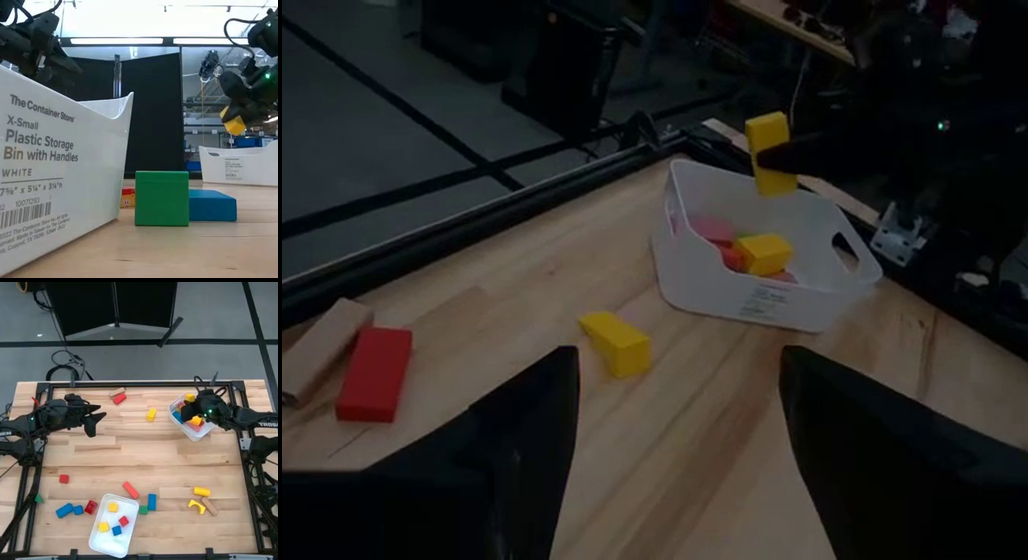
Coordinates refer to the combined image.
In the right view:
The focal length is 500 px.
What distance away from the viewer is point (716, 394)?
1.301 ft

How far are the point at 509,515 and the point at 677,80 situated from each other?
3.714 m

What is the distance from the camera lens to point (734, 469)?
0.349 meters

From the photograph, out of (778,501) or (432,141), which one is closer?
(778,501)

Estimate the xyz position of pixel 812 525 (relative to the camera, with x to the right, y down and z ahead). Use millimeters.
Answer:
(106, 164, 338)

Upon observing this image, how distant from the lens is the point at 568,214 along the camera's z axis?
0.516 metres

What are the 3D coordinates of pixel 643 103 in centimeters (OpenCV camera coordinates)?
(-7.1, -105.4, 301.4)

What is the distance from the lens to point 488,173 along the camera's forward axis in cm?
208.8

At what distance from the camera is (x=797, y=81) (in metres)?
3.151

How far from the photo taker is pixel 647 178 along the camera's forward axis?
62.9 cm

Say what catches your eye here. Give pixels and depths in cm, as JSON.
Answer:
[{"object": "flat wooden bar", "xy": [316, 354], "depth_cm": 29.1}]

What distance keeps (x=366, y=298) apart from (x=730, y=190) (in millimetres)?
347

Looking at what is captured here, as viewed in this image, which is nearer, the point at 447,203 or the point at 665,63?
the point at 447,203

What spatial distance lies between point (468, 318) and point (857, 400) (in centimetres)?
33.8

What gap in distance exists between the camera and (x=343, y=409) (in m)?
0.276

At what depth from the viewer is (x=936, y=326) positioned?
1.935 ft

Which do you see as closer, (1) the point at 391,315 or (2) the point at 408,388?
(2) the point at 408,388
